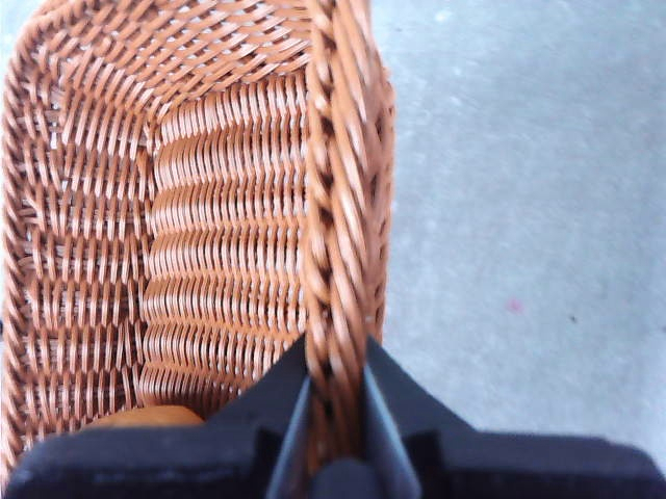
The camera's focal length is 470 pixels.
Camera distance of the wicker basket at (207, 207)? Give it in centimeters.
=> 19.7 cm.
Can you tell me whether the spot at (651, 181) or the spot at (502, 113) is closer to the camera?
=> The spot at (651, 181).
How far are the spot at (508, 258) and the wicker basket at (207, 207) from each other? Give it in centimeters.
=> 22.6 cm.
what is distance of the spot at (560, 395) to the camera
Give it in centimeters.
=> 30.1 cm.
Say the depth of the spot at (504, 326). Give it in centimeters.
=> 32.6 cm.
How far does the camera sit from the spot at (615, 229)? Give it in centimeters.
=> 31.3 cm.
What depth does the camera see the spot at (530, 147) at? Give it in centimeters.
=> 35.2 cm.
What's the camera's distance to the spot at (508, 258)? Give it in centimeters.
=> 33.7 cm.
